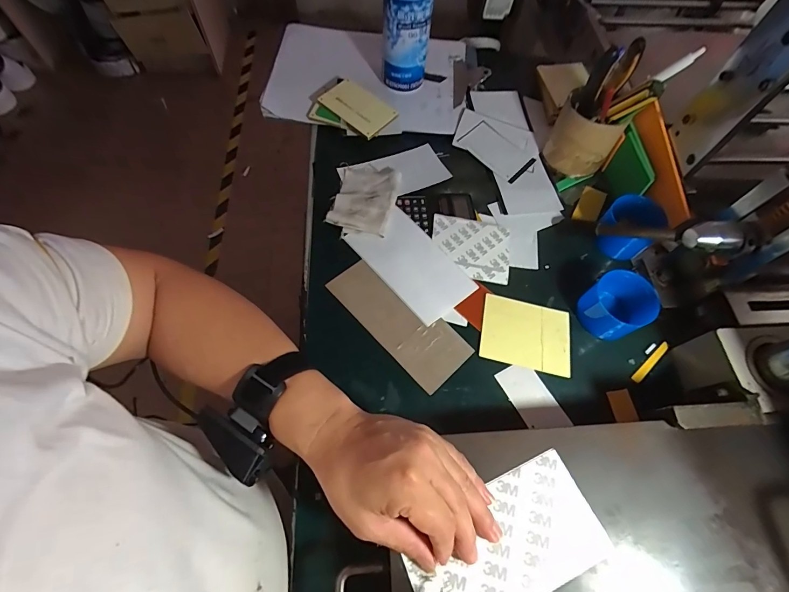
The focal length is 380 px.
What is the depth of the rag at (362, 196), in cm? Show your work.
Opposite edges: (371, 165), (346, 232)
Real size: about 9.2 cm
Size in pixels = sqrt((371 - 346)^2 + (232 - 165)^2) = 72 px
Distance from the camera = focal length * real size / size in pixels = 380 * 9.2 / 72 = 48.6 cm
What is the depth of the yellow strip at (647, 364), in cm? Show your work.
Opposite edges: (667, 343), (634, 382)
Real size: about 5.7 cm
Size in pixels = sqrt((667 - 634)^2 + (382 - 343)^2) = 51 px
Distance from the camera = focal length * real size / size in pixels = 380 * 5.7 / 51 = 42.5 cm
